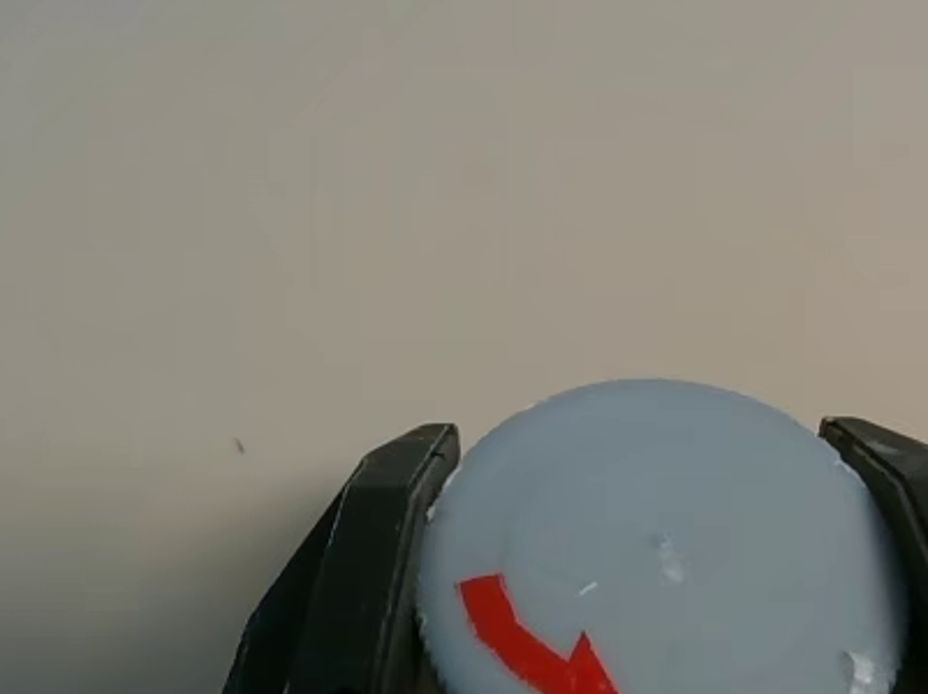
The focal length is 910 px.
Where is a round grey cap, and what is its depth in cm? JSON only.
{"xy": [667, 584], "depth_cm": 9.1}
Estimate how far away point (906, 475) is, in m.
0.102
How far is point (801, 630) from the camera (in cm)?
8.9
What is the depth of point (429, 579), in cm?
9.5
